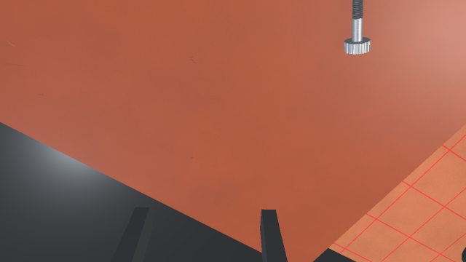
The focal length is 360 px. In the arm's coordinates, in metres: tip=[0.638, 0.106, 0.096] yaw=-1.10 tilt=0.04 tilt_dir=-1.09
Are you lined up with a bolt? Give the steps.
Bolt: pixel (357, 38)
Going straight down, the gripper lands at: (211, 94)
Error right in the picture ≈ 0.082 m
Error up in the picture ≈ 0.038 m
Picture right, in the arm's axes = (cos(yaw), sin(yaw)) = (cos(-1.10), sin(-1.10)) = (0.454, -0.891)
Picture up, in the arm's axes = (-sin(yaw), cos(yaw)) = (0.891, 0.454)
Move = error right * picture right + error up * picture up = 0.082 * (0.454, -0.891) + 0.038 * (0.891, 0.454) = (0.071, -0.056) m
Target = tip + move = (0.638, 0.106) + (0.071, -0.056) = (0.709, 0.050) m
Distance to move = sqrt(0.071^2 + (-0.056)^2) = 0.090 m
Lined up (within 0.02 m)? 0.090 >= 0.02, so no
